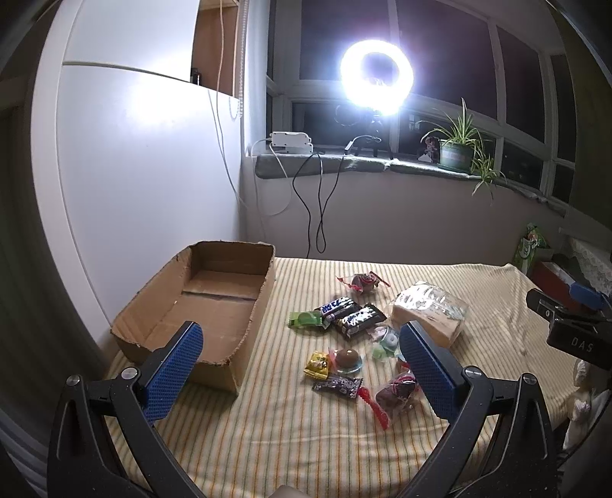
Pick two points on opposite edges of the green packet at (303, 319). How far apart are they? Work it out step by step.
Actual size ≈ 4.8 cm
Opposite edges: (288, 320), (322, 318)
Size in pixels = sqrt((322 - 288)^2 + (320 - 318)^2) = 34 px
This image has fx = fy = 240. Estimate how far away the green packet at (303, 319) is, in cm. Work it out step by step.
Depth = focal length * actual size / size in pixels = 240 * 4.8 / 34 = 33.9 cm
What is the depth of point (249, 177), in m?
0.746
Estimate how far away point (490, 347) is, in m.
0.253
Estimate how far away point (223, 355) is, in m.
0.264
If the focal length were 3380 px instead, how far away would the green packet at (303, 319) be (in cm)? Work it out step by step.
Depth = focal length * actual size / size in pixels = 3380 * 4.8 / 34 = 477.2 cm
